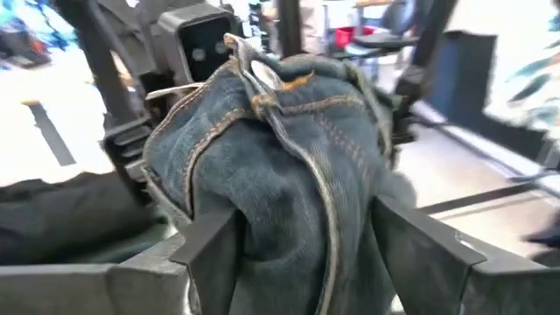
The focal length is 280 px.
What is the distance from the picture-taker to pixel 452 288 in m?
0.061

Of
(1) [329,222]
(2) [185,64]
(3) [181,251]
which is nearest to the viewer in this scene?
(3) [181,251]

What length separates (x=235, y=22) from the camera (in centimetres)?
17.5

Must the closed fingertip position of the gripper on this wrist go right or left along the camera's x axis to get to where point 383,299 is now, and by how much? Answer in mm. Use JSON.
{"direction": "right", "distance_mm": 27}

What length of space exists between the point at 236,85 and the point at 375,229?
0.071 meters

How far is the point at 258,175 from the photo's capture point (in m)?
0.090

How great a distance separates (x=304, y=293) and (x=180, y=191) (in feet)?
0.180

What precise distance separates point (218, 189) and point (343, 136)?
4.6 cm

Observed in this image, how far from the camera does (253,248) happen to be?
0.303 ft

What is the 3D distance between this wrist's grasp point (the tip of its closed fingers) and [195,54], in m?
0.125

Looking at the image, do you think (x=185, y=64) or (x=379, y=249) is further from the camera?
(x=185, y=64)

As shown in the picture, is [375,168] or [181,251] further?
[375,168]

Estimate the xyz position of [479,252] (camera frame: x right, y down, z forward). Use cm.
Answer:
(4.4, 2.1, 6.2)

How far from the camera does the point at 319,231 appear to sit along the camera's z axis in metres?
0.088

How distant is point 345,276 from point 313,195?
2.9 centimetres

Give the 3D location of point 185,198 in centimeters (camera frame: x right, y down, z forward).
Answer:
(-3.5, 1.3, 10.0)

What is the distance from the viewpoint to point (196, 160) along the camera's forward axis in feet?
0.319

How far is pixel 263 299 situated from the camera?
9.3 centimetres

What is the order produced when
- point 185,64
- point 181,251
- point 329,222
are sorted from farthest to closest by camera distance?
point 185,64
point 329,222
point 181,251

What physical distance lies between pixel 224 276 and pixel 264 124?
50mm

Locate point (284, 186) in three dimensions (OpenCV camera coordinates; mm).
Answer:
(1, 8, 88)

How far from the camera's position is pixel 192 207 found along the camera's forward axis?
9.9 cm

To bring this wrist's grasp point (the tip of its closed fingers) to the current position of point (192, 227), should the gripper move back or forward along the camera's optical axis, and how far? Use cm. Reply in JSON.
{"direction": "back", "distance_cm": 3.2}

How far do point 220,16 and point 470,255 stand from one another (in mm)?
172

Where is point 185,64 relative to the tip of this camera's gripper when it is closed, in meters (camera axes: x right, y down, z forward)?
(-0.070, -0.079, 0.067)

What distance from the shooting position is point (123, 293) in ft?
0.121
